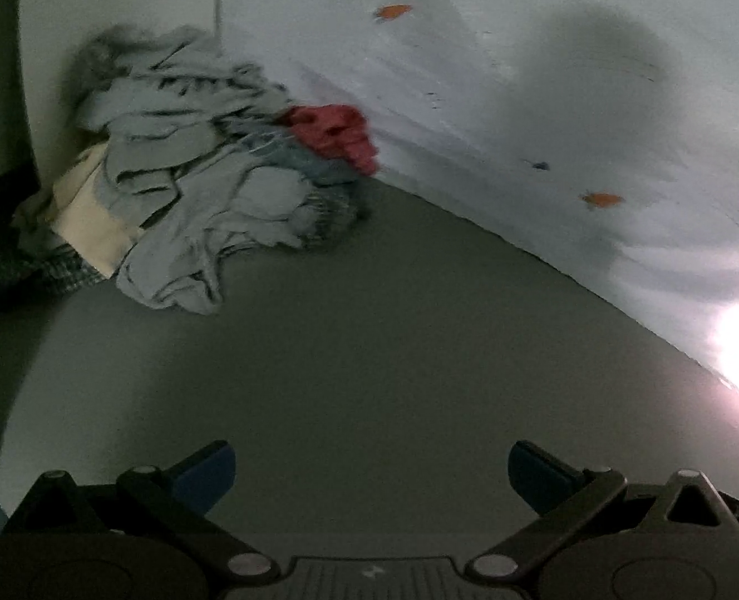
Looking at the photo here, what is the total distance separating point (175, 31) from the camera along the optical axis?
543mm

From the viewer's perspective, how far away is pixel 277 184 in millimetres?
533

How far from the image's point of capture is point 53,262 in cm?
39.1

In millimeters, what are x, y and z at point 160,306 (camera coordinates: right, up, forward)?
(-221, -2, 402)

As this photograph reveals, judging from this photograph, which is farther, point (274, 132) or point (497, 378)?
point (274, 132)

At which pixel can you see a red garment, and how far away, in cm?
[336,133], 56.5 cm

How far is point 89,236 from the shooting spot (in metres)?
0.40

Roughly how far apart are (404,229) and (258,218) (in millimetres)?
221

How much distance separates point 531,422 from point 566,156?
0.45 meters

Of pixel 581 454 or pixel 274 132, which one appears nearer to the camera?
pixel 581 454

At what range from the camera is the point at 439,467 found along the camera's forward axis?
1.107 feet

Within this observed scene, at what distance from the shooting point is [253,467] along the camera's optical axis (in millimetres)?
299

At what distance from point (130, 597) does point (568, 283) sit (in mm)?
704

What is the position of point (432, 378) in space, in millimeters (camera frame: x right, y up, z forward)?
(64, -79, 414)

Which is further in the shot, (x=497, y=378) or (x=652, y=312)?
(x=652, y=312)

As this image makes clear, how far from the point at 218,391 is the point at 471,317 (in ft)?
1.01

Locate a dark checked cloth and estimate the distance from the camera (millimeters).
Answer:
(47, 270), 383 millimeters

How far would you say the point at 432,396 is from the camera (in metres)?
0.40

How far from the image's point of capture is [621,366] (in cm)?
51.0
